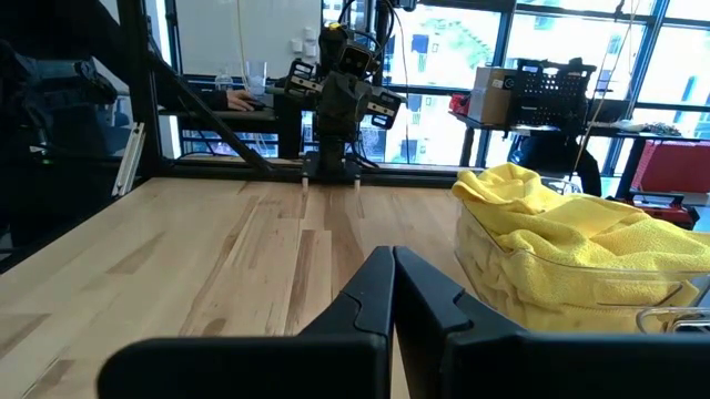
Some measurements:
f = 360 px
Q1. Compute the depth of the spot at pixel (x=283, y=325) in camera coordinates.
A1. Looks like 35.0 cm.

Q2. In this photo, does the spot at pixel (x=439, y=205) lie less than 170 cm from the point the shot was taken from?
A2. Yes

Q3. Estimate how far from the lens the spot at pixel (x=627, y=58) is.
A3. The spot at pixel (x=627, y=58) sits about 331.1 cm away.

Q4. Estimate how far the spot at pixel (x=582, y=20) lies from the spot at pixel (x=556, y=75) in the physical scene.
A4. About 120.2 cm, straight-line.

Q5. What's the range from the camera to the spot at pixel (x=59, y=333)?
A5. Close to 31.9 cm.

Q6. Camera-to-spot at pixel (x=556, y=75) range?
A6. 254.8 cm.

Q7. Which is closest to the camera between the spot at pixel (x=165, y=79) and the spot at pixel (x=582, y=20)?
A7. The closer one is the spot at pixel (x=165, y=79).

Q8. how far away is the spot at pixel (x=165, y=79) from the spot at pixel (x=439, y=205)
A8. approx 57.0 cm

